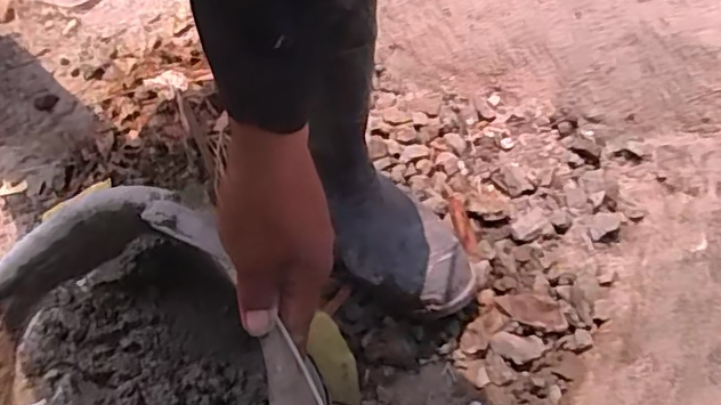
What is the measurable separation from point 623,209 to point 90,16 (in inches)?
31.60

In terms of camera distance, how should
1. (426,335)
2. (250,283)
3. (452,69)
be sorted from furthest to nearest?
(452,69)
(426,335)
(250,283)

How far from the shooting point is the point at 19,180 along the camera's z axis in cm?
85.8

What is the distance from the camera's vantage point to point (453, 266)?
2.041 feet

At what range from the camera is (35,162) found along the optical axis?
86.9cm

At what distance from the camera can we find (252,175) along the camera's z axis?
14.66 inches

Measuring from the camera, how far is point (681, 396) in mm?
502

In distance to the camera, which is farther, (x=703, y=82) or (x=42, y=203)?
(x=42, y=203)

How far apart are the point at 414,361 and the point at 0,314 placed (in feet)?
1.206

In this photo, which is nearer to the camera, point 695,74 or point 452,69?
point 695,74

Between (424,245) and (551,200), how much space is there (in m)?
0.167

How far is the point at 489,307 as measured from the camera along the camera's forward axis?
25.60 inches

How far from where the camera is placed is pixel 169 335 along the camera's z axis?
600mm

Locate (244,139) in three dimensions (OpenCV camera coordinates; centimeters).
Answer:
(-6.4, -3.5, 37.1)

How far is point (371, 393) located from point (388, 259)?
12.6cm

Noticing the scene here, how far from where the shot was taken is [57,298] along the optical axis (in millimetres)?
573

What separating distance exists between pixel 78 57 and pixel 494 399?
2.442 ft

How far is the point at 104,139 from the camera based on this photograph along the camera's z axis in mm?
857

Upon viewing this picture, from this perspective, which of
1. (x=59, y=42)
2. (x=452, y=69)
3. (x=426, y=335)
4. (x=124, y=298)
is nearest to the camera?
(x=124, y=298)

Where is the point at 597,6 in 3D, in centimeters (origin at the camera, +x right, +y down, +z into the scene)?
(25.6, -21.3, 73.8)

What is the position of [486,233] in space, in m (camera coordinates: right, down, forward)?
(0.130, 0.032, 0.703)

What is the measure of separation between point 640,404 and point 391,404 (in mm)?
213

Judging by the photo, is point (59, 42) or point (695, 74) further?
point (59, 42)
